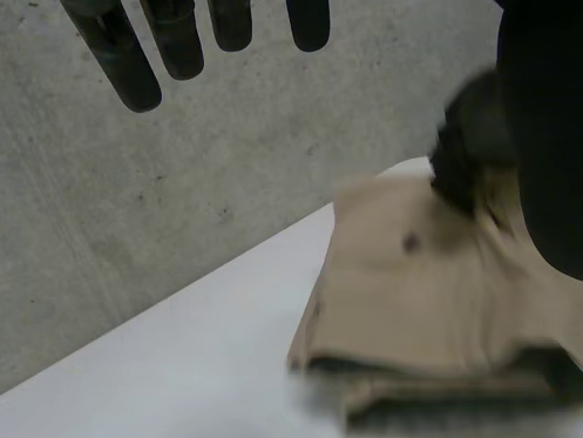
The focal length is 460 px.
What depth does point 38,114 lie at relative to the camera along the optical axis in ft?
1.95

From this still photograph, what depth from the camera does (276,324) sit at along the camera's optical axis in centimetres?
51.3

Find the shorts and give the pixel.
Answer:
(447,300)

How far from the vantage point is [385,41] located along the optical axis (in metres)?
0.93

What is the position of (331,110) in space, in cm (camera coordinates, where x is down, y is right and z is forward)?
(-20.4, 7.6, 86.5)

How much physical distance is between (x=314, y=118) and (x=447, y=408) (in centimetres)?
61.4

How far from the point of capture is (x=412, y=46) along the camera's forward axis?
0.98 metres

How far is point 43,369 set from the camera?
61.9cm

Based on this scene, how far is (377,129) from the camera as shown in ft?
3.07

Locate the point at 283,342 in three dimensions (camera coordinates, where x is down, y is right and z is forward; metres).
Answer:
(0.125, -0.008, 0.472)

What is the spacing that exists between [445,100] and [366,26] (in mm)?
285

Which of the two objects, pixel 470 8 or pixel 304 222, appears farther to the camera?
pixel 470 8

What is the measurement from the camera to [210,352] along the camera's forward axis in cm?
50.5

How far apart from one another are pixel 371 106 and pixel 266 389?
66.2 cm

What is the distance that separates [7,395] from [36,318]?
9.4cm

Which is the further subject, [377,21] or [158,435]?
[377,21]

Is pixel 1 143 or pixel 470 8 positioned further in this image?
pixel 470 8

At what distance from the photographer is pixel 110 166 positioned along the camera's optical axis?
0.65 meters
